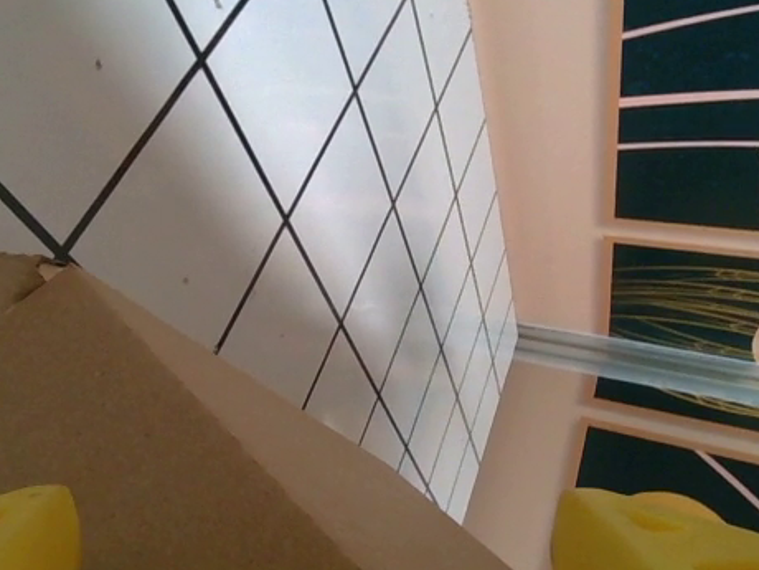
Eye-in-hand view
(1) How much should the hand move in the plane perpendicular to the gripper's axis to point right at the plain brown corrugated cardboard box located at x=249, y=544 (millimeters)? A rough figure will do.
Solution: left by 10 mm and down by 9 mm
